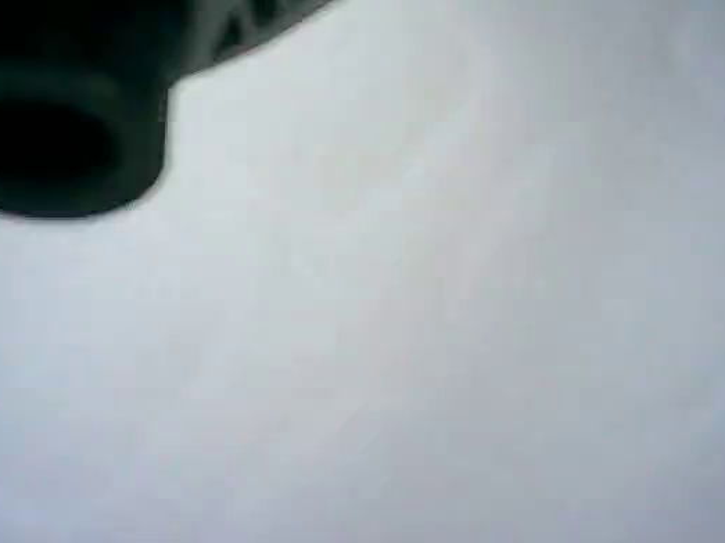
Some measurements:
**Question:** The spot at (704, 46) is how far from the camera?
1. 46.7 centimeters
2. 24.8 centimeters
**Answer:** 2.

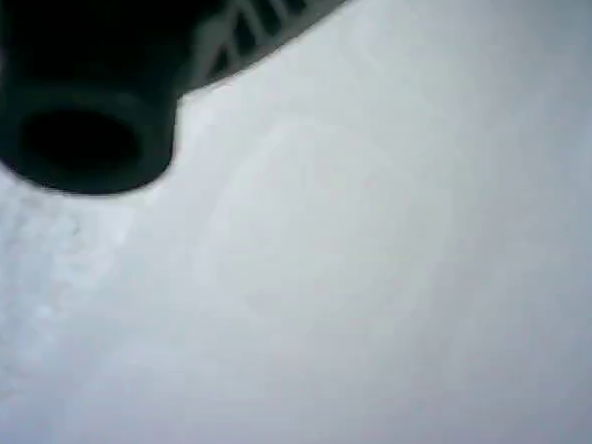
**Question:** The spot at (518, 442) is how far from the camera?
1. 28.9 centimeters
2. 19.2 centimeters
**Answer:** 1.

